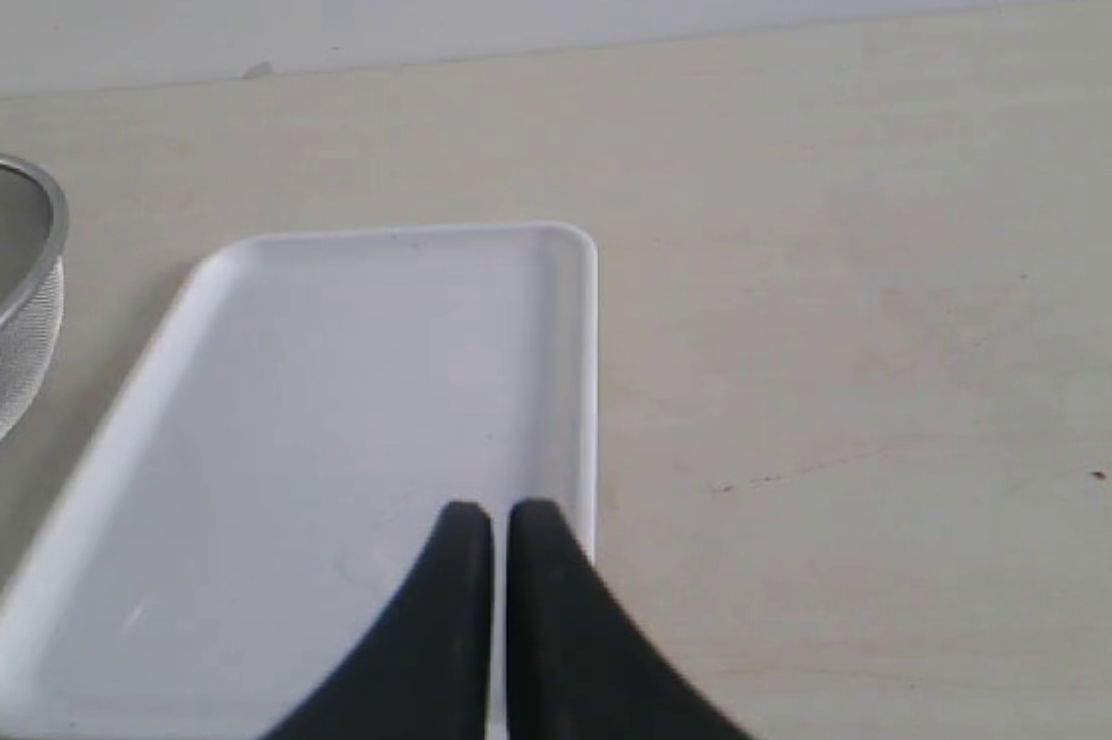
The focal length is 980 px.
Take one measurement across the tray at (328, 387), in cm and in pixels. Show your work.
Actual size ~ 19.0 cm
Edge pixels: (68, 484), (594, 484)
Apparent size = 594 - 68 = 526 px
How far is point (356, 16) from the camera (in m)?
0.609
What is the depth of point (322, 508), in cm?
34.3
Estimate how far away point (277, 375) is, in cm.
40.4
